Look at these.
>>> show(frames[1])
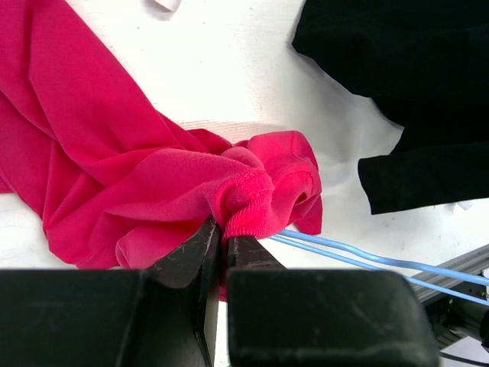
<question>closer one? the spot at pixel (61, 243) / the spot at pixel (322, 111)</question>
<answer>the spot at pixel (61, 243)</answer>
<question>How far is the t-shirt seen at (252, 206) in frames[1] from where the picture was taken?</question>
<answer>about 123 millimeters</answer>
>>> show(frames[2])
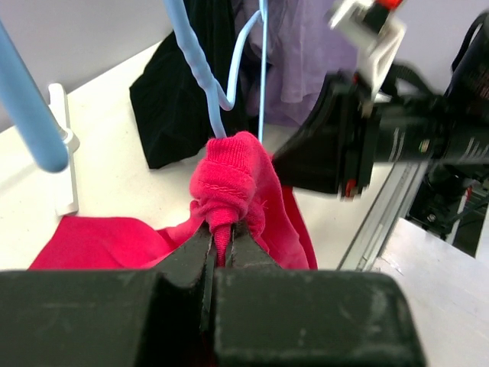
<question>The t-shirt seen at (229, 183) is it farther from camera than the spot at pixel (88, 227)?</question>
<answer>no</answer>
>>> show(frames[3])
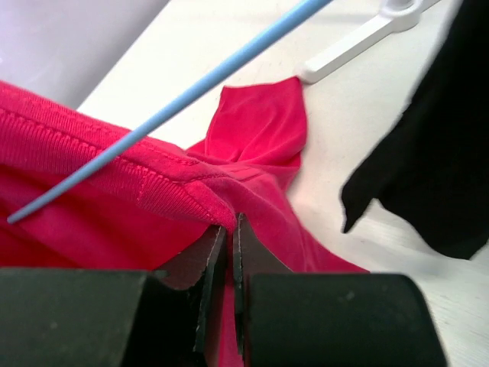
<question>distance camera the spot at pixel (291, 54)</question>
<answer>about 498 millimeters</answer>
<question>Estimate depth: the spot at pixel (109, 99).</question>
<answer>about 612 millimeters</answer>
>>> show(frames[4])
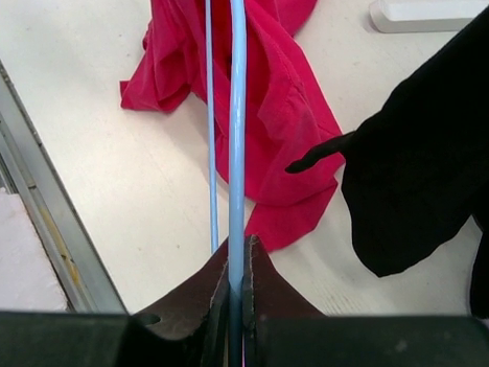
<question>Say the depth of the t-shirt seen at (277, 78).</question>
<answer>about 326 millimeters</answer>
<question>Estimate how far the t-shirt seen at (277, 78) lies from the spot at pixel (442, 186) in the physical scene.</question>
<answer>about 157 millimeters</answer>
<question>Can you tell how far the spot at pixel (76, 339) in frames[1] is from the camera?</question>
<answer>about 30 millimeters</answer>
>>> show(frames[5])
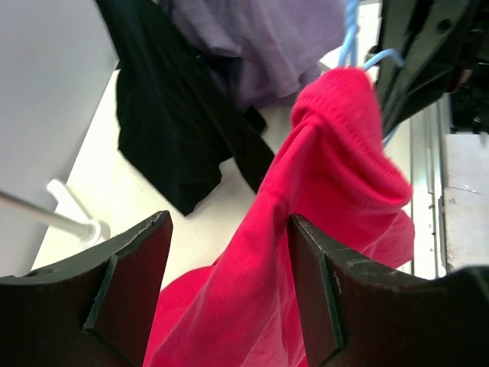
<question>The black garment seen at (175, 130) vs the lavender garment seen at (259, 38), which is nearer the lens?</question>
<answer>the lavender garment</answer>
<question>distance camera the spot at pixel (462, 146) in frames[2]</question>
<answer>about 236 millimeters</answer>
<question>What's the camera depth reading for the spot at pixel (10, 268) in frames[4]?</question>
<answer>about 403 millimeters</answer>
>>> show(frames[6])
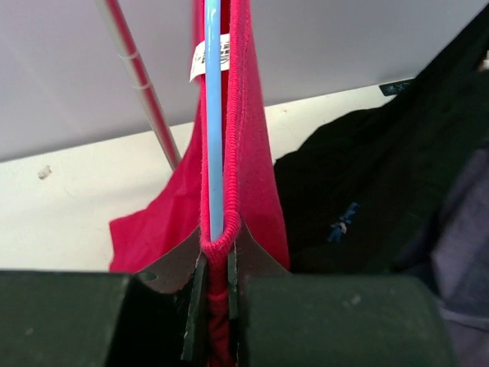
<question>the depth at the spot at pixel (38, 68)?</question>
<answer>about 519 millimeters</answer>
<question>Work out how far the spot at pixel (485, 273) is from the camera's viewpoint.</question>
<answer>about 279 millimeters</answer>
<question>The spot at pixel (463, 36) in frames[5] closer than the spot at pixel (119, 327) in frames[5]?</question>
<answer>no</answer>
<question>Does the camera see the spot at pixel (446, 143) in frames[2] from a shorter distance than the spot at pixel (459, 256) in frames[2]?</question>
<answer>yes</answer>
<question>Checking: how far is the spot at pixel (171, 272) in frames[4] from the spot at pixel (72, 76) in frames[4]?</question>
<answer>about 271 millimeters</answer>
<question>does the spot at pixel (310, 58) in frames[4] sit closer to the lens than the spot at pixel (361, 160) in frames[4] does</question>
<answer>no</answer>
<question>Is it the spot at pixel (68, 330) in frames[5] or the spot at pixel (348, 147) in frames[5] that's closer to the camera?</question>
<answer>the spot at pixel (68, 330) in frames[5]</answer>
